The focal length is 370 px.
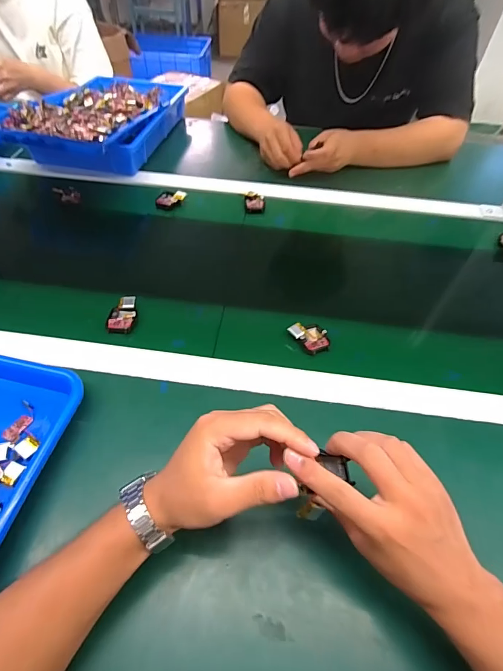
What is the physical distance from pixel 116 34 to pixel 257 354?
2.429 metres

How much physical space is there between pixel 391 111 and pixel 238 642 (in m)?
1.034

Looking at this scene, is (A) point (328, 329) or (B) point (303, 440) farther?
(A) point (328, 329)

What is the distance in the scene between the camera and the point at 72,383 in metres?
0.399

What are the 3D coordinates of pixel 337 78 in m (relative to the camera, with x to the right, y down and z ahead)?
(0.184, -0.552, 0.823)

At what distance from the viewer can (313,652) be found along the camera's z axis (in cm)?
29.1

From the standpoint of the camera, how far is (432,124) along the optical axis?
76.2 centimetres

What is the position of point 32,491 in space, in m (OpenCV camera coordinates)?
(-0.211, 0.151, 0.344)

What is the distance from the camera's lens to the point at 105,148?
638 mm

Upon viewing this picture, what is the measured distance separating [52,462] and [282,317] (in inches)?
13.11

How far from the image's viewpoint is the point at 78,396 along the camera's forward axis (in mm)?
396

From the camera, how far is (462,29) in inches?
28.24

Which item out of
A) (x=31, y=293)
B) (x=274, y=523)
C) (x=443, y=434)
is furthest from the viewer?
(x=31, y=293)

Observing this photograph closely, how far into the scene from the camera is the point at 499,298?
0.889m

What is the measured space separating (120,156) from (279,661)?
0.762 meters

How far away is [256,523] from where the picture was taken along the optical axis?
0.355 meters

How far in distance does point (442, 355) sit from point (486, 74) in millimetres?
2396

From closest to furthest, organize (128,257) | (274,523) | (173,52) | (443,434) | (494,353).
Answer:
(274,523), (443,434), (494,353), (128,257), (173,52)

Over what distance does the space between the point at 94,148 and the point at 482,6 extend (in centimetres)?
247.7

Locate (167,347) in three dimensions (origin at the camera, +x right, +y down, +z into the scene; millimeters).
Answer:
(-110, 17, 480)

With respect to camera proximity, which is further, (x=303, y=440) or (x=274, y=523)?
(x=274, y=523)

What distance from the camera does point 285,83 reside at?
904 mm

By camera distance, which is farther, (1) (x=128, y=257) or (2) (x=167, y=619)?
(1) (x=128, y=257)
